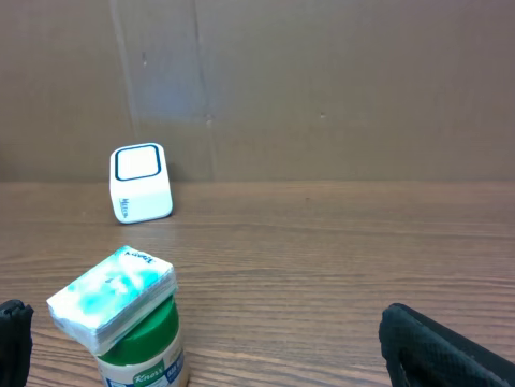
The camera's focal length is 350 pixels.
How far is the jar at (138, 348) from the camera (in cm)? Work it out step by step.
Physical size ≈ 5.7 cm
Opposite edges: (101, 355), (181, 341)
Size in the image = √((181 − 101)² + (355 − 341)²) = 81 px
Distance = focal length × physical size / size in the image = 350 × 5.7 / 81 = 24.6 cm
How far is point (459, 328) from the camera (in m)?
0.302
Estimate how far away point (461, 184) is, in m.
0.543
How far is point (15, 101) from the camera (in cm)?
69.6
